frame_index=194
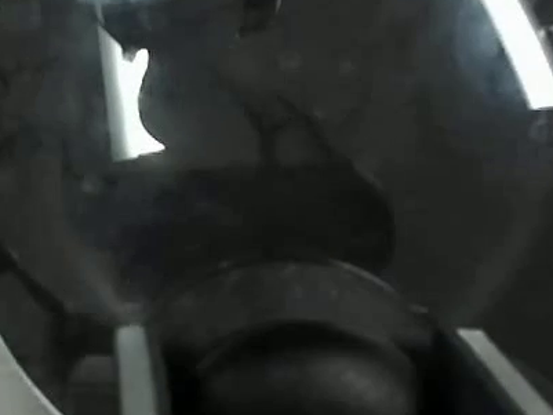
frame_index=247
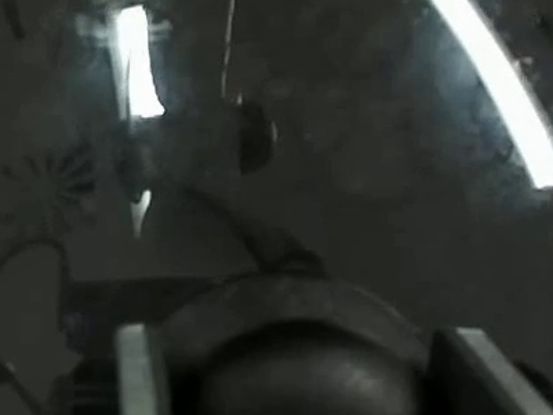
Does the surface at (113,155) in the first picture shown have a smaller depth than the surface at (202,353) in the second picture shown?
No.

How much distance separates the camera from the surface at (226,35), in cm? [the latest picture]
About 20.4 cm.

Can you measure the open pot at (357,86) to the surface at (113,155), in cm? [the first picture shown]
About 5.1 cm.

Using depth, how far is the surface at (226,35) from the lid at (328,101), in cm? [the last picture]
About 2.4 cm.

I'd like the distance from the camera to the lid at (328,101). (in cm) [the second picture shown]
About 20.7 cm.

